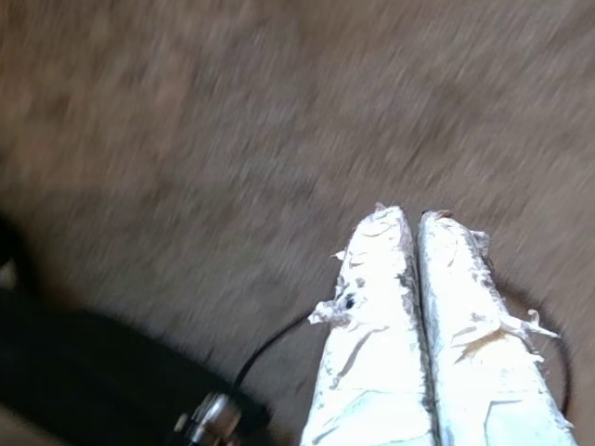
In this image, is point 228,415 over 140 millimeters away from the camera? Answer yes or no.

Yes.

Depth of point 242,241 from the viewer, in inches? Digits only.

20.3

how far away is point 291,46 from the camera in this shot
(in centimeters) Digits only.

46.5

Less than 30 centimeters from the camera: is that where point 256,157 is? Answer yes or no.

No.

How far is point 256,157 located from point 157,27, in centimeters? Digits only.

12.1

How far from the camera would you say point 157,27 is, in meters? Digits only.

0.476

